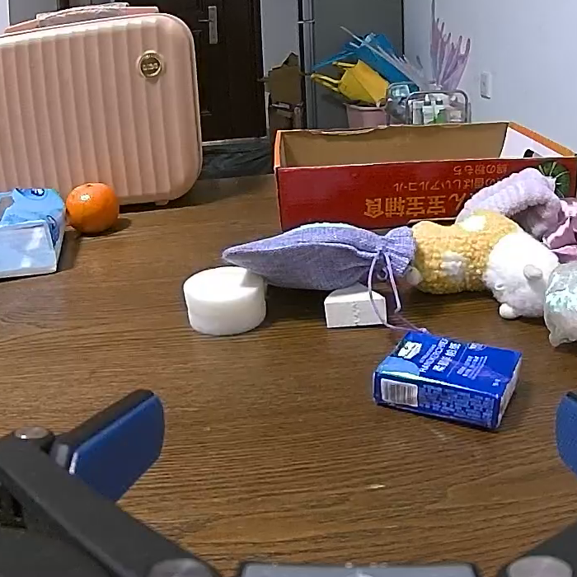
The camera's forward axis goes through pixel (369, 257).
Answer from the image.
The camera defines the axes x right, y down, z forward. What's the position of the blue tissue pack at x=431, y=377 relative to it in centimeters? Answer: (3.8, 7.2, 32.9)
